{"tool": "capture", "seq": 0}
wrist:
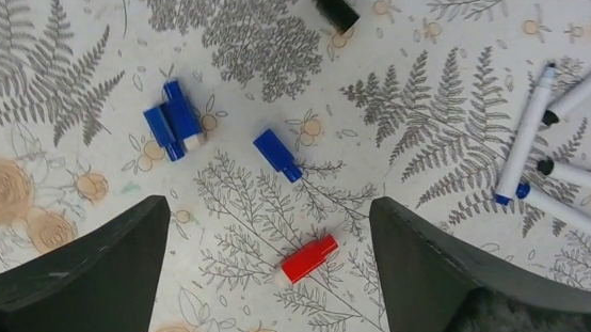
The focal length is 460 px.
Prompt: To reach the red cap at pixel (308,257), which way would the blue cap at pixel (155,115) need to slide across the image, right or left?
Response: right

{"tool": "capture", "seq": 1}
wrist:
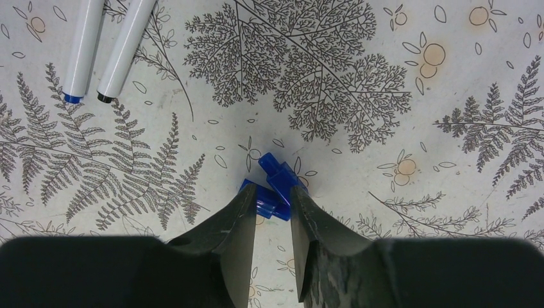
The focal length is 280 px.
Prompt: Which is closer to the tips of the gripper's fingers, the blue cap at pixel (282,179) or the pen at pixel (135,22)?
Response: blue cap

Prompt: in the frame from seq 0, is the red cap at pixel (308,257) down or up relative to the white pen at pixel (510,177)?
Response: down

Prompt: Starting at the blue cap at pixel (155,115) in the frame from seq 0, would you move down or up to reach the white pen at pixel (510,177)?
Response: down

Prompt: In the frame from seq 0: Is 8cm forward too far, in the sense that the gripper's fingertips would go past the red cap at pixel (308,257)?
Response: yes

